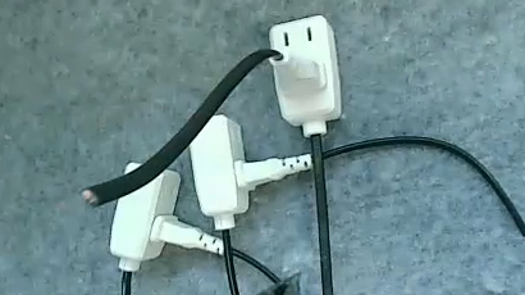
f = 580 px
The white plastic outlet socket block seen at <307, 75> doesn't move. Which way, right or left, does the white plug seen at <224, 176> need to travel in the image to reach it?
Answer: Right.
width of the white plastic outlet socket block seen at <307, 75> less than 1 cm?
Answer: No.
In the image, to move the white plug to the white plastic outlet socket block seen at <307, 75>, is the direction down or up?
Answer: Up.
